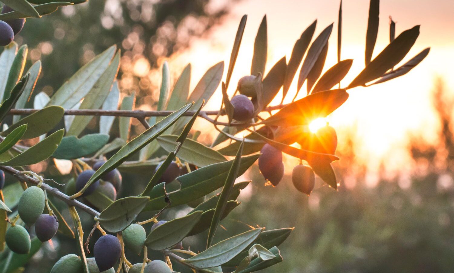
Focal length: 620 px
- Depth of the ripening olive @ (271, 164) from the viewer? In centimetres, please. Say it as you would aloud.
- thirty-three centimetres
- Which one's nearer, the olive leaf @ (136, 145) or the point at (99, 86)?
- the olive leaf @ (136, 145)
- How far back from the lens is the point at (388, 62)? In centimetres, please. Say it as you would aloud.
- twenty-nine centimetres
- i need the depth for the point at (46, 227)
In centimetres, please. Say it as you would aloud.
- twenty-seven centimetres
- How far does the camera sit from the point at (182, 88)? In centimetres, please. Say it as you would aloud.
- thirty-eight centimetres
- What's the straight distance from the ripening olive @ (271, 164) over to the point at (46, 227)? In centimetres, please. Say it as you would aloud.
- twelve centimetres
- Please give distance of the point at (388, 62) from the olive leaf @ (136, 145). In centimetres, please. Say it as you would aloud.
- thirteen centimetres
